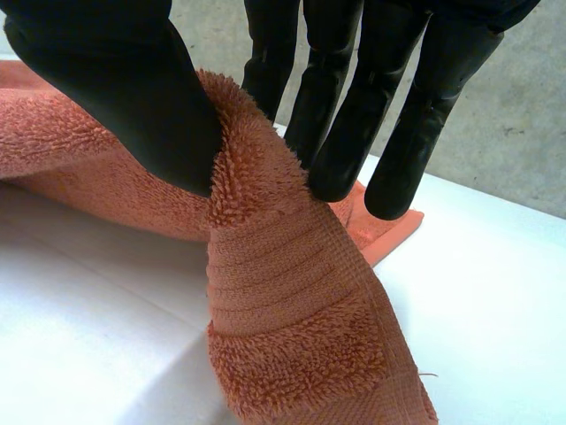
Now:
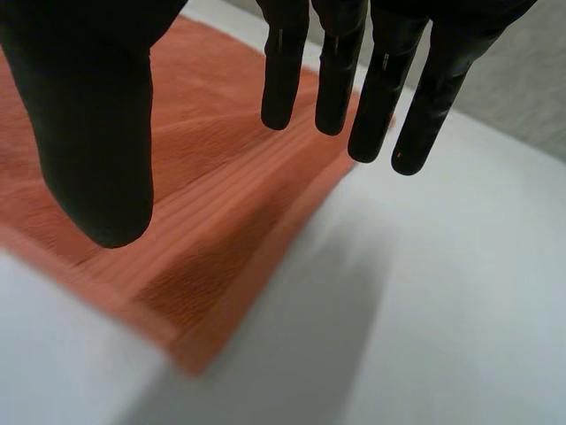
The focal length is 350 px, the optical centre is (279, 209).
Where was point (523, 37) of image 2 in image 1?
[545, 119]
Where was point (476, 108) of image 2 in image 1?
[508, 189]
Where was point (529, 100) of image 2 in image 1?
[564, 177]
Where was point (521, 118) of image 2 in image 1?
[559, 195]
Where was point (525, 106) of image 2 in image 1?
[562, 184]
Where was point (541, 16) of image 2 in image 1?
[558, 99]
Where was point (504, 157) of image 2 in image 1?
[559, 240]
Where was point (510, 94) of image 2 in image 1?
[543, 173]
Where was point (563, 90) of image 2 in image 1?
out of view
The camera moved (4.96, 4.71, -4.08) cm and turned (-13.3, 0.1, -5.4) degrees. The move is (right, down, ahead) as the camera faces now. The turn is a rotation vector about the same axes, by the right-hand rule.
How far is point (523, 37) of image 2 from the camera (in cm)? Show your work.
Same point in image 1: (545, 119)
Lens distortion: small
Without the rotation = (545, 119) rotated by (13.3, -0.1, 5.4) degrees = (578, 54)
Disparity in x = 578 − 523 = 55 px
Pixels from centre = 578 − 279 = 299 px
Depth = (focal length × move right − pixels from centre × move ahead) ÷ disparity = (350 × 4.96 − 299 × (-4.08)) ÷ 55 = (1736 − (-1219.92)) ÷ 55 = 2955.92 ÷ 55 = 53.7 cm
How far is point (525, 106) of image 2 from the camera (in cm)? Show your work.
Same point in image 1: (562, 184)
Lens distortion: small
Without the rotation = (562, 184) rotated by (13.3, -0.1, 5.4) degrees = (576, 128)
Disparity in x = 576 − 525 = 51 px
Pixels from centre = 576 − 279 = 297 px
Depth = (focal length × move right − pixels from centre × move ahead) ÷ disparity = (350 × 4.96 − 297 × (-4.08)) ÷ 51 = (1736 − (-1211.76)) ÷ 51 = 2947.76 ÷ 51 = 57.8 cm
